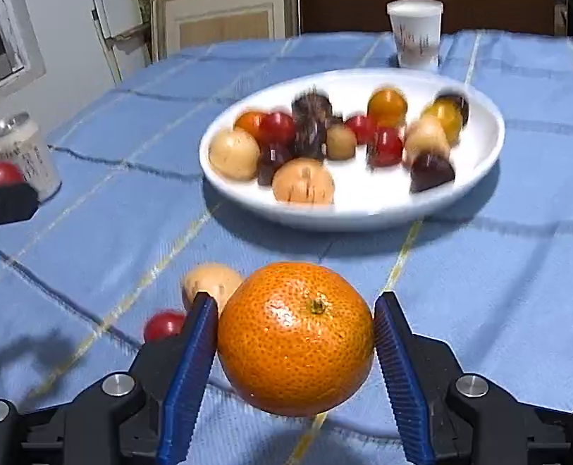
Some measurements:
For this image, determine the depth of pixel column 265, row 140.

About 0.350 m.

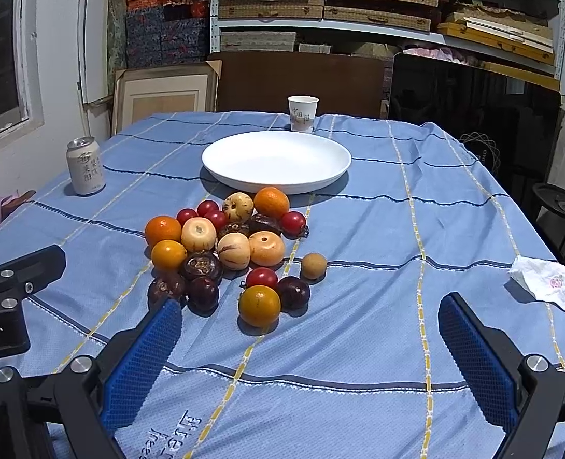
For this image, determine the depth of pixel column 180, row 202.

About 0.468 m.

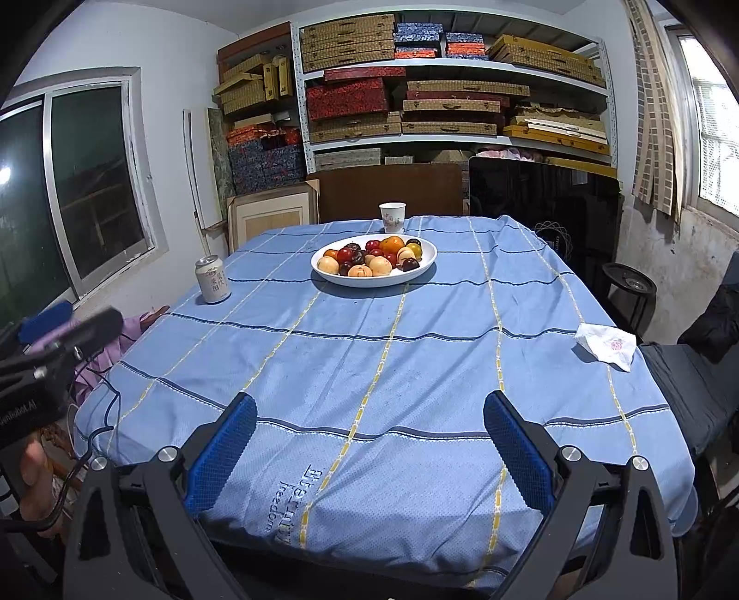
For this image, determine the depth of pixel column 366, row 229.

About 0.843 m.

